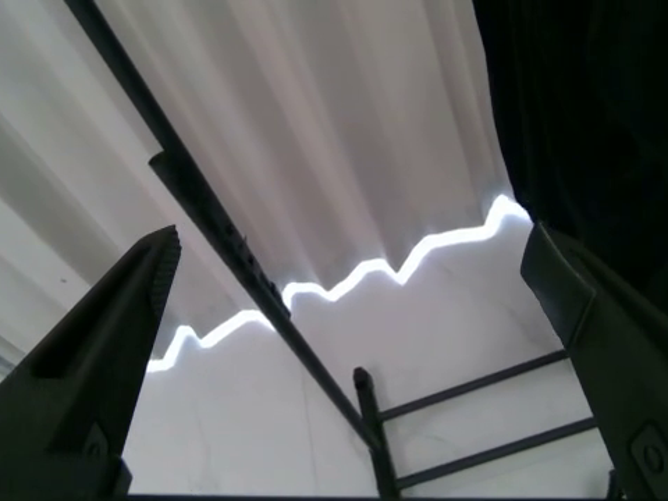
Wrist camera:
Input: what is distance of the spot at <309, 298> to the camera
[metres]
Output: I'd say 1.293 metres.
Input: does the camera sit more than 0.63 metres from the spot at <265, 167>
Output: yes
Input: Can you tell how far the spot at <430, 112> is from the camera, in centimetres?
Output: Roughly 108.3 centimetres from the viewpoint.
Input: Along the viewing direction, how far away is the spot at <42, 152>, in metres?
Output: Its depth is about 0.960 metres.
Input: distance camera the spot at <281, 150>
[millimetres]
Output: It's about 1076 millimetres away.
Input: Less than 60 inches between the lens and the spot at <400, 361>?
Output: yes
